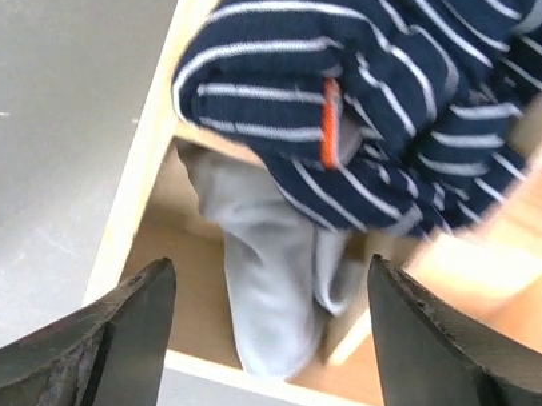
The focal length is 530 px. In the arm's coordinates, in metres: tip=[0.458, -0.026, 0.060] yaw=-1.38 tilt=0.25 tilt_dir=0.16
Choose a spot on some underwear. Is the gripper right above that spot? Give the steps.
Underwear: pixel (264, 275)
Spot straight below the gripper: (271, 270)
Gap right in the picture ≈ -0.001 m
Gap up in the picture ≈ 0.004 m
Picture right, in the arm's axes = (cos(yaw), sin(yaw)) = (cos(-1.38), sin(-1.38)) = (0.190, -0.982)
Picture up, in the arm's axes = (-sin(yaw), cos(yaw)) = (0.982, 0.190)
Move = gap right * picture right + gap up * picture up = -0.001 * (0.190, -0.982) + 0.004 * (0.982, 0.190) = (0.004, 0.002) m
Target = tip + move = (0.458, -0.026) + (0.004, 0.002) = (0.462, -0.024) m
Length of the move = sqrt(0.004^2 + 0.002^2) = 0.004 m
Lined up (within 0.02 m)? 0.004 < 0.02, so yes
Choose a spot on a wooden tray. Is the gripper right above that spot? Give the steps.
Wooden tray: pixel (151, 142)
Spot straight below the gripper: (271, 270)
Gap right in the picture ≈ -0.025 m
Gap up in the picture ≈ 0.049 m
Picture right, in the arm's axes = (cos(yaw), sin(yaw)) = (cos(-1.38), sin(-1.38)) = (0.190, -0.982)
Picture up, in the arm's axes = (-sin(yaw), cos(yaw)) = (0.982, 0.190)
Move = gap right * picture right + gap up * picture up = -0.025 * (0.190, -0.982) + 0.049 * (0.982, 0.190) = (0.043, 0.034) m
Target = tip + move = (0.458, -0.026) + (0.043, 0.034) = (0.501, 0.008) m
Length of the move = sqrt(0.043^2 + 0.034^2) = 0.055 m
Lined up (within 0.02 m)? 0.055 >= 0.02, so no
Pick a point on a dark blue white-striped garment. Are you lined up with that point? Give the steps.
Dark blue white-striped garment: pixel (418, 22)
Spot straight below the gripper: (271, 270)
Gap right in the picture ≈ 0.027 m
Gap up in the picture ≈ 0.074 m
Picture right, in the arm's axes = (cos(yaw), sin(yaw)) = (cos(-1.38), sin(-1.38)) = (0.190, -0.982)
Picture up, in the arm's axes = (-sin(yaw), cos(yaw)) = (0.982, 0.190)
Move = gap right * picture right + gap up * picture up = 0.027 * (0.190, -0.982) + 0.074 * (0.982, 0.190) = (0.078, -0.012) m
Target = tip + move = (0.458, -0.026) + (0.078, -0.012) = (0.536, -0.038) m
Length of the move = sqrt(0.078^2 + (-0.012)^2) = 0.079 m
Lined up (within 0.02 m)? 0.079 >= 0.02, so no
